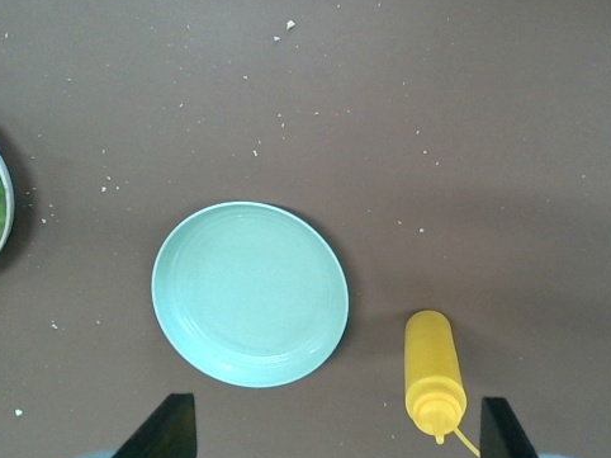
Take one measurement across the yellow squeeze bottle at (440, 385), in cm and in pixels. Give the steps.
Real size: about 4.6 cm
Opposite edges: (405, 393), (462, 381)
Size in pixels = sqrt((462 - 405)^2 + (393 - 381)^2) = 58 px
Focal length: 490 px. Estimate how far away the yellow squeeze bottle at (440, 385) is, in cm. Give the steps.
Depth = focal length * real size / size in pixels = 490 * 4.6 / 58 = 38.9 cm
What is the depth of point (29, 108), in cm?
47.6
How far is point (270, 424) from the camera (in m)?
0.556
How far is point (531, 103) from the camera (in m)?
0.448
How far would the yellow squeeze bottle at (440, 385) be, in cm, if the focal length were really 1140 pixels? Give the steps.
Depth = focal length * real size / size in pixels = 1140 * 4.6 / 58 = 90.4 cm
